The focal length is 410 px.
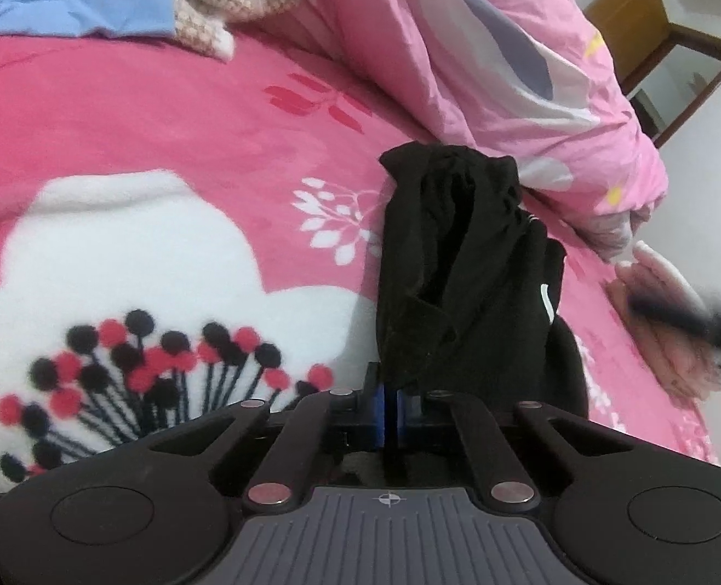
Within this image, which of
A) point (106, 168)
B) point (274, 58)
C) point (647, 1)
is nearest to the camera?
point (106, 168)

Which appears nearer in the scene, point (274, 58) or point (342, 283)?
point (342, 283)

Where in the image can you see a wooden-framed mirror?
[675,61]

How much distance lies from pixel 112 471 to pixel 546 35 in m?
0.604

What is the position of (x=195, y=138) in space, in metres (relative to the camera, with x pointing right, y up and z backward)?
(-0.087, 0.078, -0.190)

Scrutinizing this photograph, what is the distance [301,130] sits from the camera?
0.933 ft

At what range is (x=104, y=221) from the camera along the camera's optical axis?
0.401 feet

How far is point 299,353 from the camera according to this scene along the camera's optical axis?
0.493ft

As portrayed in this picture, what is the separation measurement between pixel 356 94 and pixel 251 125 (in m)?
0.246

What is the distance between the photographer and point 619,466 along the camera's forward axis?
61 millimetres

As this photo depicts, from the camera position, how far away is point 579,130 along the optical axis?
502 mm

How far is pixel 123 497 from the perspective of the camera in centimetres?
5.7

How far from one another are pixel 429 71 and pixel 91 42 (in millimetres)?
361

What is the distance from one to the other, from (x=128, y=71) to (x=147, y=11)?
0.077 meters

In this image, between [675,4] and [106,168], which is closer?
[106,168]

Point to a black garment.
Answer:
(456, 269)

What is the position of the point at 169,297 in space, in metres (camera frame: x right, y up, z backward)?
(-0.063, -0.002, -0.126)

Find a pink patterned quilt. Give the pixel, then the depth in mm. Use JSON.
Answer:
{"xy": [472, 56], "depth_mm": 429}

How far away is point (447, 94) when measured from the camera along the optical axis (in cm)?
46.6

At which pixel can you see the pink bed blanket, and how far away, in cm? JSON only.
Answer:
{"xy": [171, 127], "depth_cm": 18.3}

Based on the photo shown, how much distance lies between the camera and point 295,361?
146 millimetres
